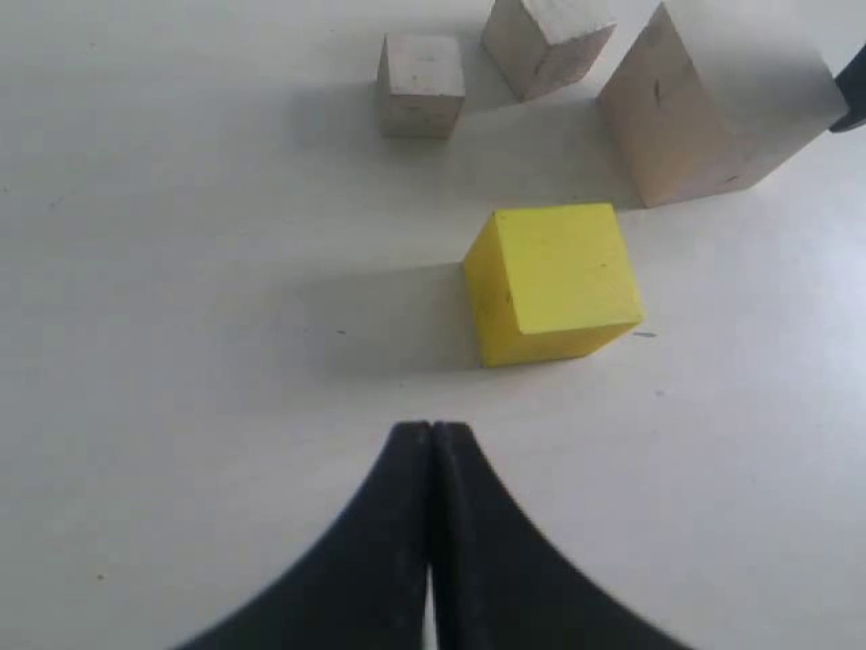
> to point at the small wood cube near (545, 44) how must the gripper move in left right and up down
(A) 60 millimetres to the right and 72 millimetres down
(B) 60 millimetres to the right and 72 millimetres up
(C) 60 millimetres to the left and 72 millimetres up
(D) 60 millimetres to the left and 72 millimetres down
(B)
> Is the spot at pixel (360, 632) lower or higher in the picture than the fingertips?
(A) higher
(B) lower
(B)
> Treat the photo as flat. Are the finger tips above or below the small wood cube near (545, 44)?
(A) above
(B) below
(B)
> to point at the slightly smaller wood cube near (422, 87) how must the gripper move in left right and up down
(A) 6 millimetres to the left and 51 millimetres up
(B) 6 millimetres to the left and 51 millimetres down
(A)
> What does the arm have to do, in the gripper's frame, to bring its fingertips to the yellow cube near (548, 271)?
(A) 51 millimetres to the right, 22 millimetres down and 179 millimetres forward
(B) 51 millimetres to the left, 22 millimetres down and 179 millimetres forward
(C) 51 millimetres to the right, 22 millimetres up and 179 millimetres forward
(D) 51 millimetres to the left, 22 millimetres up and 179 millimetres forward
(A)
